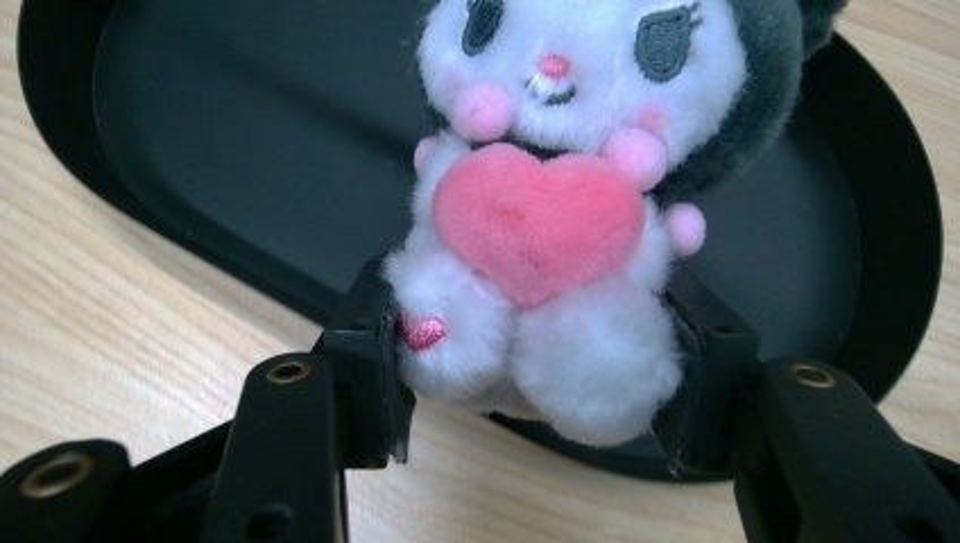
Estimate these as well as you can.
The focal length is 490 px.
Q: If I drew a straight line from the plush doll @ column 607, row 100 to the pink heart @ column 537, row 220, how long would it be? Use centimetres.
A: ~2.0 centimetres
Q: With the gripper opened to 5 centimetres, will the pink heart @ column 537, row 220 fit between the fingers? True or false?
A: True
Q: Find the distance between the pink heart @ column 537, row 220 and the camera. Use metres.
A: Roughly 0.066 metres from the viewpoint.
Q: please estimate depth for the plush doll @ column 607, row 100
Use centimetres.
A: Roughly 6.8 centimetres.
